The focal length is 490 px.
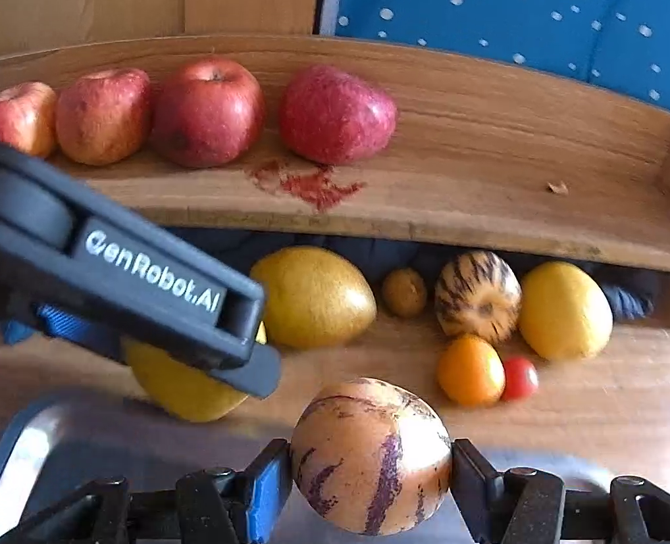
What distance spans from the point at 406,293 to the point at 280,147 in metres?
0.13

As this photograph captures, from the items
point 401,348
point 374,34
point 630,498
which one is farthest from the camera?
point 374,34

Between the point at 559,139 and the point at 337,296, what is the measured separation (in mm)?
221

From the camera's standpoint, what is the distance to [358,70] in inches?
12.32

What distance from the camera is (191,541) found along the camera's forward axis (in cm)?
6.5

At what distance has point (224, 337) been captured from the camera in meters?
0.11

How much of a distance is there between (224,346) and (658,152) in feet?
1.26

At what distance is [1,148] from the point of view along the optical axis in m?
0.08

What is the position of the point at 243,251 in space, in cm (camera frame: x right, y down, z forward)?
(-5.5, -1.3, 29.1)

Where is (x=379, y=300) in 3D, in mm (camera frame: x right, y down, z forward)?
(28, 18, 309)

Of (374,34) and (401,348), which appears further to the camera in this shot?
(374,34)

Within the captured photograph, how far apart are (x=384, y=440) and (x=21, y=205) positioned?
0.10 meters

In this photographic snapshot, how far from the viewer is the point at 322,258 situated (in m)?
0.26

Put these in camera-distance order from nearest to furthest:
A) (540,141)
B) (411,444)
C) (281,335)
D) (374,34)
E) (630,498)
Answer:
(630,498) < (411,444) < (281,335) < (374,34) < (540,141)

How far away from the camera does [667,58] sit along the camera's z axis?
296mm

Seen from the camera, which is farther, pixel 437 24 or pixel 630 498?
pixel 437 24

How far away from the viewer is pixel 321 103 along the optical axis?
0.879 ft

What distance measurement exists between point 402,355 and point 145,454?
0.15 metres

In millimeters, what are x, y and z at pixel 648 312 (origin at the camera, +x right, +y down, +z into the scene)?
(225, 23, 302)

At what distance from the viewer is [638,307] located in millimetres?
301

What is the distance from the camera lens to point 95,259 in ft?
0.29

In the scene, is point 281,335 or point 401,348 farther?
point 401,348

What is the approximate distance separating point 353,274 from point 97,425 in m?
0.15
